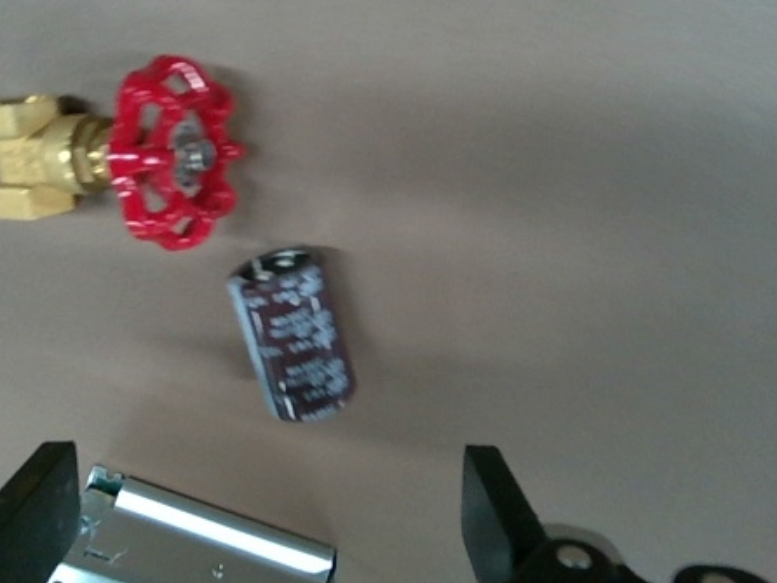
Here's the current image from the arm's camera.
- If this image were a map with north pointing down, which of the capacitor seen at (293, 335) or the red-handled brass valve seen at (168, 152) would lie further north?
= the capacitor
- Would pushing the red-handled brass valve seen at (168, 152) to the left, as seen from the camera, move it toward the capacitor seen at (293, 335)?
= no
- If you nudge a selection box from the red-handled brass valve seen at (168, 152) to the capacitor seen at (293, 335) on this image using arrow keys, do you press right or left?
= right
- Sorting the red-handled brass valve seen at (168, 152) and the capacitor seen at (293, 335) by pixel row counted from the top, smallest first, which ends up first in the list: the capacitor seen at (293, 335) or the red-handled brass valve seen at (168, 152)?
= the red-handled brass valve
